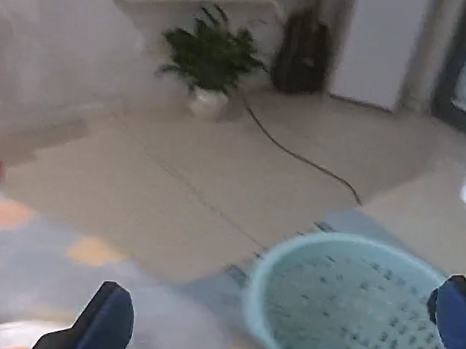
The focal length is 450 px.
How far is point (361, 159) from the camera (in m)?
2.28
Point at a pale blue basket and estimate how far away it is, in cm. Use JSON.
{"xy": [324, 296], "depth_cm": 60.7}
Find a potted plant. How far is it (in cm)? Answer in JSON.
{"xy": [214, 55], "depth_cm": 197.9}
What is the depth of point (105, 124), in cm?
196.1
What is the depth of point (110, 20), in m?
1.78
